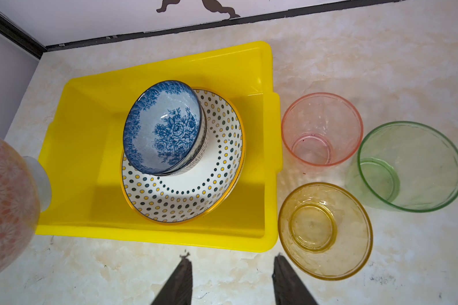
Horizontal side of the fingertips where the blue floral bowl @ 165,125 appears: left
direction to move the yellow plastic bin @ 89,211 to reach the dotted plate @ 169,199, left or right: right
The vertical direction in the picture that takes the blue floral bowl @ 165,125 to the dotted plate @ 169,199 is down.
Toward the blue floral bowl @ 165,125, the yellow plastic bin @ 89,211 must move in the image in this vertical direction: up.
